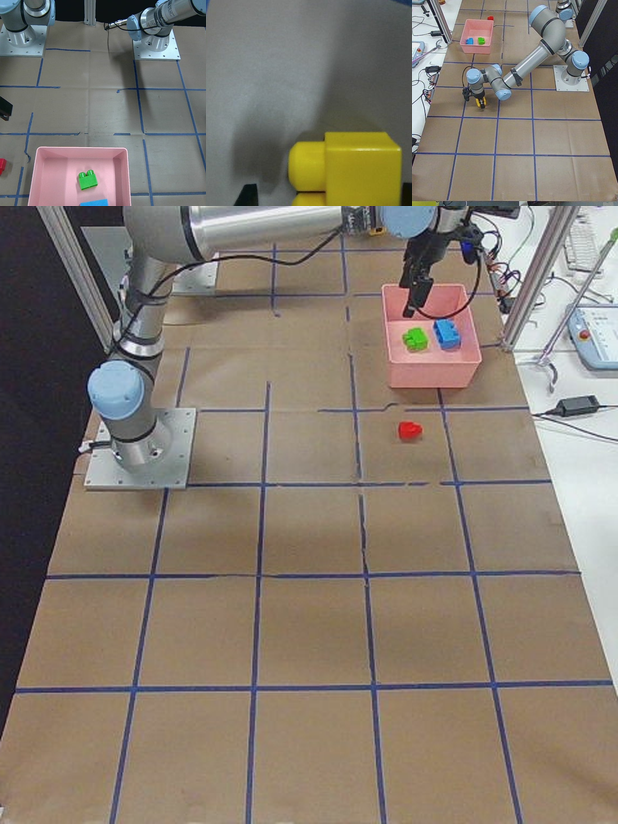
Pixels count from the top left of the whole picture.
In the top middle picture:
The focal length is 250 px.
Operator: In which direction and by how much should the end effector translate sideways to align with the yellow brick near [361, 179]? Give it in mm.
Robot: For the yellow brick near [361, 179]: 13 millimeters to the right.
